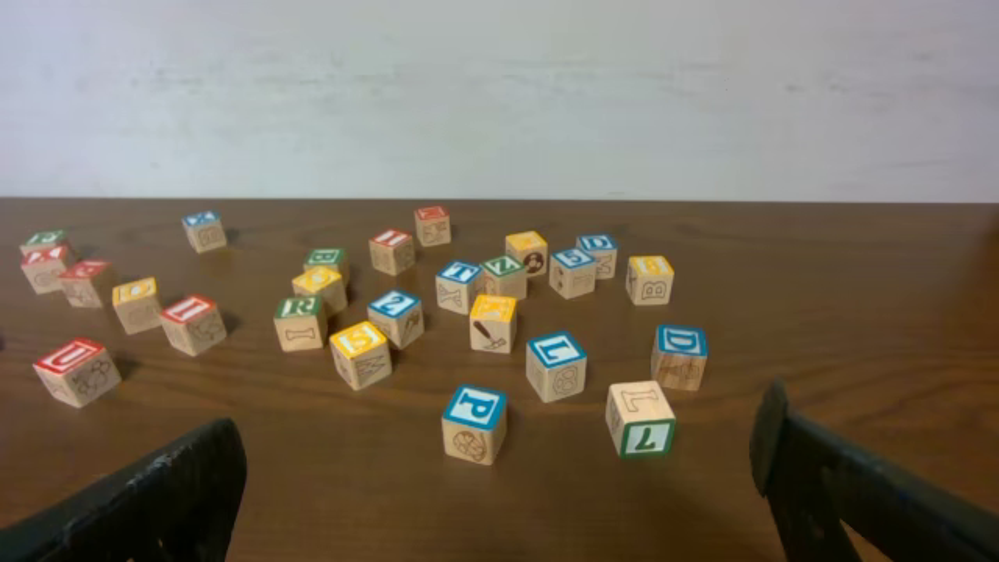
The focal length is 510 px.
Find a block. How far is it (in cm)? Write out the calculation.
Position in the image: (473, 422)
Edges: (467, 459), (481, 389)
Apparent size = sqrt((481 - 467)^2 + (459 - 389)^2) = 71 px
True size ≈ 4.1 cm
Distance from the camera = focal length * true size / apparent size = 510 * 4.1 / 71 = 29.5 cm
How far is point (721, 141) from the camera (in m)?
0.582
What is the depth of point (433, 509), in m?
0.271
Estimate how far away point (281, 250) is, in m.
0.522
